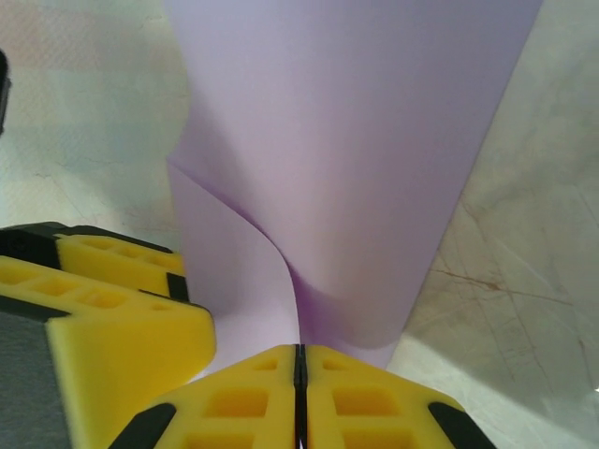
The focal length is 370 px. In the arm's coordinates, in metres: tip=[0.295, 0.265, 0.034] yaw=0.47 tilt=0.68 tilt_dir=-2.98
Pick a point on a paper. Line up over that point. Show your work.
Paper: at (356, 140)
Where the gripper would land: (346, 326)
Offset right in the image ≈ 0.002 m
Offset up in the image ≈ 0.054 m
Image right, in the arm's axes = (cos(yaw), sin(yaw)) = (cos(0.47), sin(0.47)) = (0.892, 0.453)
Image up, in the arm's axes = (-sin(yaw), cos(yaw)) = (-0.453, 0.892)
Move = offset right × image right + offset up × image up = 0.002 × (0.892, 0.453) + 0.054 × (-0.453, 0.892) = (-0.023, 0.049) m
New position = tip + move = (0.295, 0.265) + (-0.023, 0.049) = (0.272, 0.314) m
Distance to move = √((-0.023)² + 0.049²) = 0.054 m
Already lined up (within 0.02 m)? 0.054 ≥ 0.02, so no
